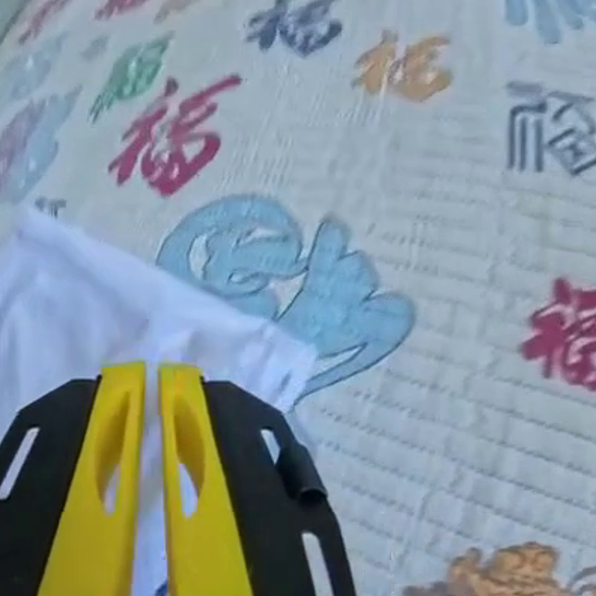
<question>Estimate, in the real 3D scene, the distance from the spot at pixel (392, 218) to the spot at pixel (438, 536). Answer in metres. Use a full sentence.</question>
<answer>The Euclidean distance from the spot at pixel (392, 218) to the spot at pixel (438, 536) measures 0.149 metres.</answer>
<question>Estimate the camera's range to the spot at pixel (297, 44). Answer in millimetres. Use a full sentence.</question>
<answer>Looking through the camera, the spot at pixel (297, 44) is about 299 millimetres away.</answer>
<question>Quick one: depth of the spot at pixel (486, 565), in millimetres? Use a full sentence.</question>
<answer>From the lens, the spot at pixel (486, 565) is about 148 millimetres away.</answer>
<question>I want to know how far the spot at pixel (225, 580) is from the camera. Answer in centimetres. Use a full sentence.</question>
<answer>The spot at pixel (225, 580) has a depth from the camera of 5.8 centimetres.</answer>
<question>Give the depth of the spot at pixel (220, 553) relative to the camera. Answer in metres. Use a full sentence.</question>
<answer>The distance between the lens and the spot at pixel (220, 553) is 0.062 metres.</answer>
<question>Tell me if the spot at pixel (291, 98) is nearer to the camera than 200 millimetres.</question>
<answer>No.</answer>
